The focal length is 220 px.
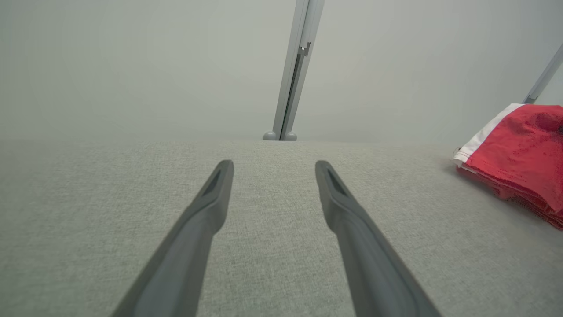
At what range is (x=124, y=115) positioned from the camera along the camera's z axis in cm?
52.8

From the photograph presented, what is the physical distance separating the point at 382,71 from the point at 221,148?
1.880ft

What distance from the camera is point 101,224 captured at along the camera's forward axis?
0.17 meters

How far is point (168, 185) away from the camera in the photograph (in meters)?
0.22

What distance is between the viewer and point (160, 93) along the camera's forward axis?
0.52m

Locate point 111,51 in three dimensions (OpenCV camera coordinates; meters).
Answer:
(-0.367, -0.217, 0.453)

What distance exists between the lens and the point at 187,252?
2.51 inches

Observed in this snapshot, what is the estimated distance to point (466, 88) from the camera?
772 millimetres

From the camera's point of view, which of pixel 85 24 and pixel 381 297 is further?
pixel 85 24

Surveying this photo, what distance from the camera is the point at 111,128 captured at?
53.3 centimetres

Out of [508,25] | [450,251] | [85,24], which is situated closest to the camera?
[450,251]

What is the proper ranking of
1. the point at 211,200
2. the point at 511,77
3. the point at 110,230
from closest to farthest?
the point at 211,200 < the point at 110,230 < the point at 511,77

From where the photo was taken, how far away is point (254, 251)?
17.0cm

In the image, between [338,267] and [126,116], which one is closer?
[338,267]

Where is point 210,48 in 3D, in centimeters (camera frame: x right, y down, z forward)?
(-16.5, -24.1, 50.1)

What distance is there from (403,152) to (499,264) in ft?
0.77

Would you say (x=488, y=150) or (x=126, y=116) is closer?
(x=488, y=150)

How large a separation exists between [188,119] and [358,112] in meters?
0.52

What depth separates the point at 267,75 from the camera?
1.866 feet

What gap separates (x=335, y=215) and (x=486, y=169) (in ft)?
1.28

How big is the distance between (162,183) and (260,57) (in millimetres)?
424

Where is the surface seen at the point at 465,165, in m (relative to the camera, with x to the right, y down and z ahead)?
(0.304, 0.023, 0.348)

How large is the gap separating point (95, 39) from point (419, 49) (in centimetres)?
84.1
